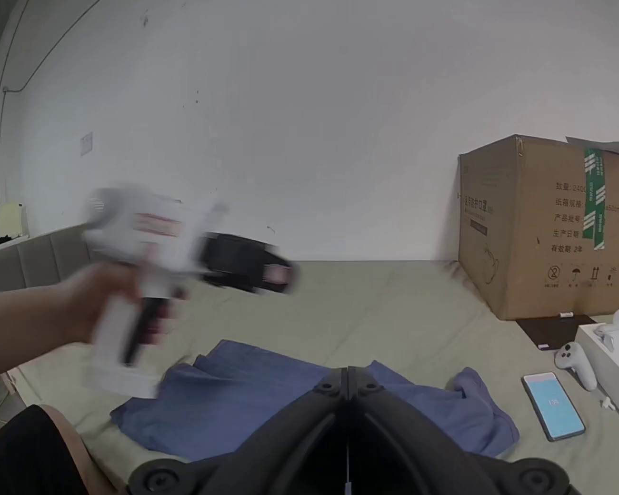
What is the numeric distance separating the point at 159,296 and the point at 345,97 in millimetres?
1214

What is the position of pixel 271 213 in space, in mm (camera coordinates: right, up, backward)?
(-200, 176, -1389)

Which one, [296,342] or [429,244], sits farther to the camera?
[429,244]

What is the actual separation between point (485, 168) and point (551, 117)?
27.91 inches

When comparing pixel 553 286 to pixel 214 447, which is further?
pixel 553 286

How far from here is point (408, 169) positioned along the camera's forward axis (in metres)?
1.150

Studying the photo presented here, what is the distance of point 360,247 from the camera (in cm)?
129.4

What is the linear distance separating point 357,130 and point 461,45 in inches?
27.25

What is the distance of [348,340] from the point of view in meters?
0.621

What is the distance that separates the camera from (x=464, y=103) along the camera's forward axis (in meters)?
0.994

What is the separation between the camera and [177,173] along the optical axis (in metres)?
1.502

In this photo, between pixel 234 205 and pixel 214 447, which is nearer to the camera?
pixel 214 447

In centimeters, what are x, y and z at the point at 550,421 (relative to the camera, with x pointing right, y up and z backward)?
(38.1, -28.5, -25.3)

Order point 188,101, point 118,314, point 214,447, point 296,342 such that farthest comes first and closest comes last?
point 188,101 → point 296,342 → point 214,447 → point 118,314

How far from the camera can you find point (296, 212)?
1350 millimetres

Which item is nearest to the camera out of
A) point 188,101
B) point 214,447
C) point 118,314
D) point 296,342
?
point 118,314

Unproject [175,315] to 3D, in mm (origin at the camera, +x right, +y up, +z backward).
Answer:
(-455, -221, -828)

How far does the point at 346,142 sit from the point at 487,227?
29.25 inches

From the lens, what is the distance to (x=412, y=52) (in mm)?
1001

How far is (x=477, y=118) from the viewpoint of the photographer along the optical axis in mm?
994

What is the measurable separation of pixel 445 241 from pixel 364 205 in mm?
428

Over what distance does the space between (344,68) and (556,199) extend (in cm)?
107.7

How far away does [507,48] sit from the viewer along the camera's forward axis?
2.741 ft
